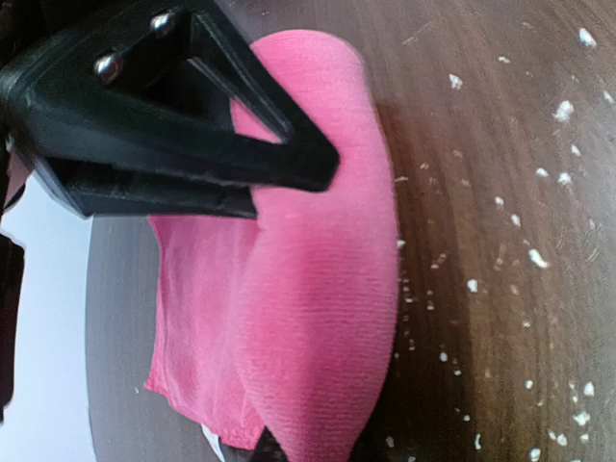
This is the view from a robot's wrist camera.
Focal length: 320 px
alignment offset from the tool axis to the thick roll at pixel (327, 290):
right 0.1 centimeters; up 4.8 centimeters
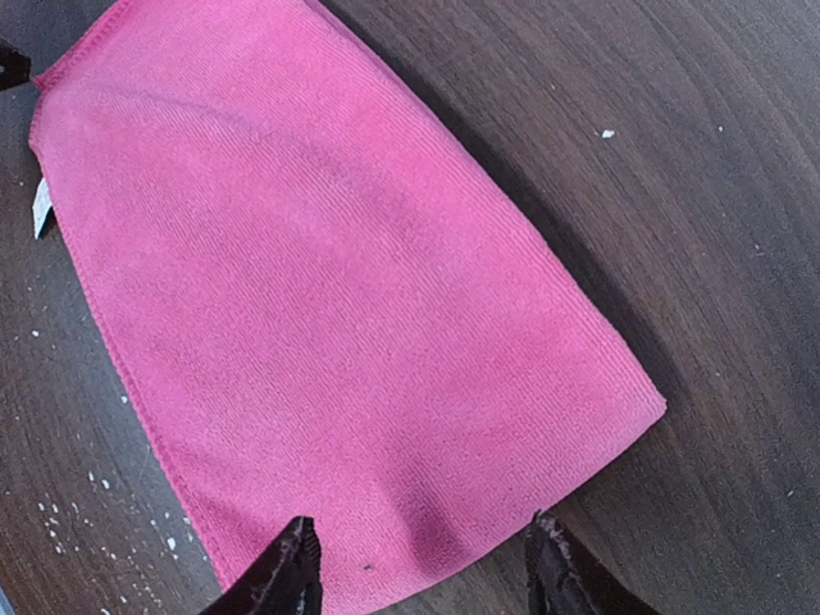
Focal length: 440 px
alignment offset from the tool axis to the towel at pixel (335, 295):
left 2.6 centimeters; up 3.9 centimeters
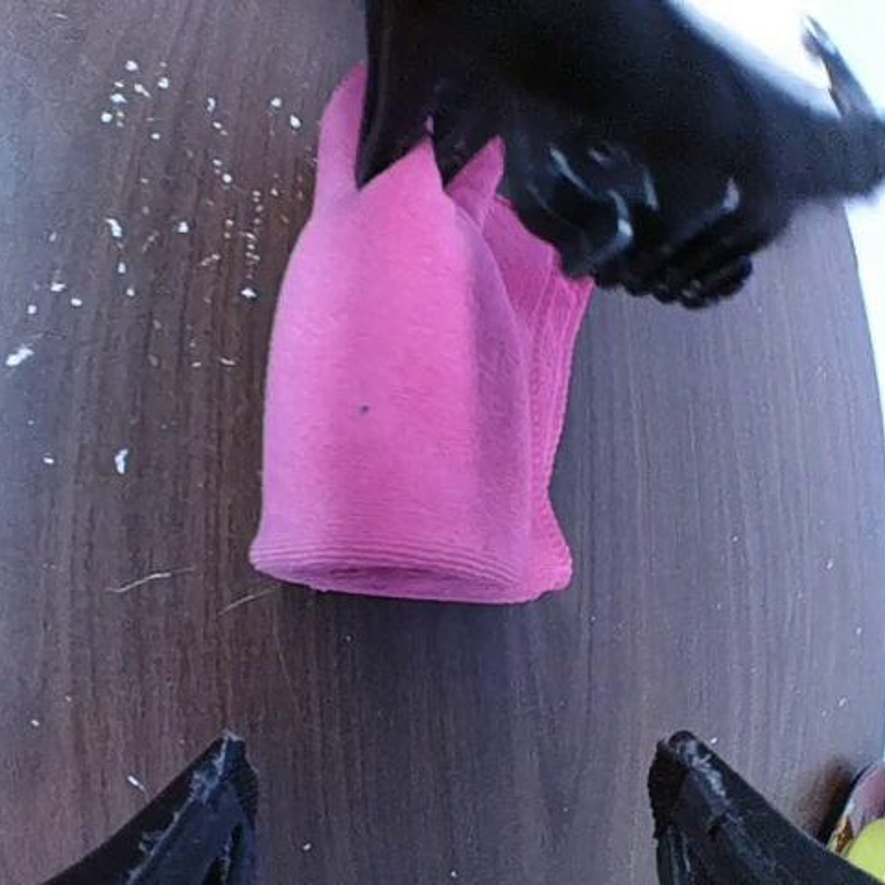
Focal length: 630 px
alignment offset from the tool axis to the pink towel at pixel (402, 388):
left 1.1 centimeters; up 4.4 centimeters
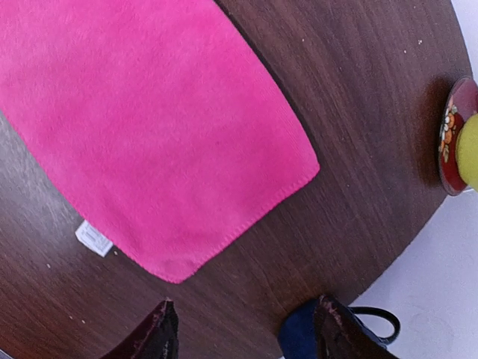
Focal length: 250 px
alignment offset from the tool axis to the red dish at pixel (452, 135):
right 26.2 centimeters; up 3.9 centimeters
